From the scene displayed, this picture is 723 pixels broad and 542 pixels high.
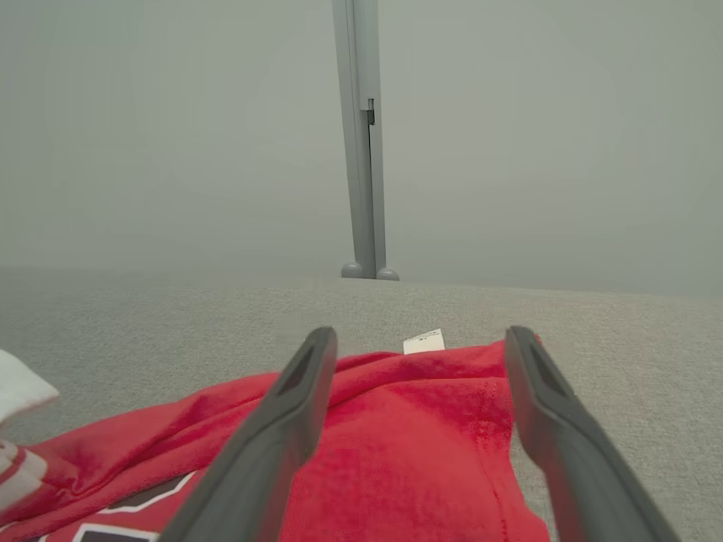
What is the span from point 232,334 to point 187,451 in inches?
5.17

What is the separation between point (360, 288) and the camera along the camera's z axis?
38.0cm

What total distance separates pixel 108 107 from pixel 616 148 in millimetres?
787

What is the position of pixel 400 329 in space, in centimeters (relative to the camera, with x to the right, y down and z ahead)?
(2.9, 4.3, 29.9)

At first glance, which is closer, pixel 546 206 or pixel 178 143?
pixel 546 206

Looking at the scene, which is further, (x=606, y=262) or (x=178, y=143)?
(x=178, y=143)

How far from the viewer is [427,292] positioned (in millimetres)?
365

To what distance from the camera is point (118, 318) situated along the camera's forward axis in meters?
0.341

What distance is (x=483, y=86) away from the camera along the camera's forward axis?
0.566 meters

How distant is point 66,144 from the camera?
78.1cm

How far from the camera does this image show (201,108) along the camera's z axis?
69.4 cm

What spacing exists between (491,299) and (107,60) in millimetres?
703

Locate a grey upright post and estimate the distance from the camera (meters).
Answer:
(363,132), 0.649 meters

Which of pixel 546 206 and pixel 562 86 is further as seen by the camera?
pixel 546 206

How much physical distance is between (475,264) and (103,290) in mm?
502

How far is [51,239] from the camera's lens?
2.895ft

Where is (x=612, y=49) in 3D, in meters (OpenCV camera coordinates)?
(0.320, -0.284, 0.507)

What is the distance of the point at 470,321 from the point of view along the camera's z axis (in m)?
0.310
